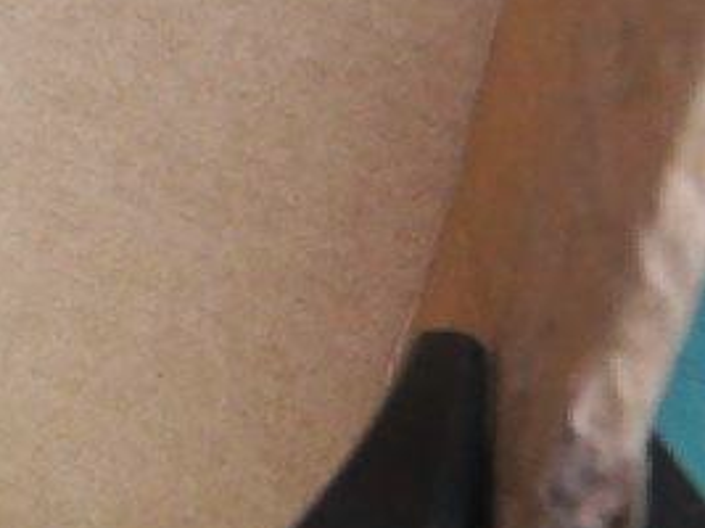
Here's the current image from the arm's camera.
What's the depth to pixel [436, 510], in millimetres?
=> 89
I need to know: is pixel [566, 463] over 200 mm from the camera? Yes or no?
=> No
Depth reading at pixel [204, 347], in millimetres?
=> 193
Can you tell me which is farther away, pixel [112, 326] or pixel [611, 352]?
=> pixel [112, 326]
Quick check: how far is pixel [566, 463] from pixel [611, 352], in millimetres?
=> 8
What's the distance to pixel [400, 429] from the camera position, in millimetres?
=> 101
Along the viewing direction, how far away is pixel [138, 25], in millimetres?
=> 182
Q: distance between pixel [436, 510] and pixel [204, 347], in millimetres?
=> 107
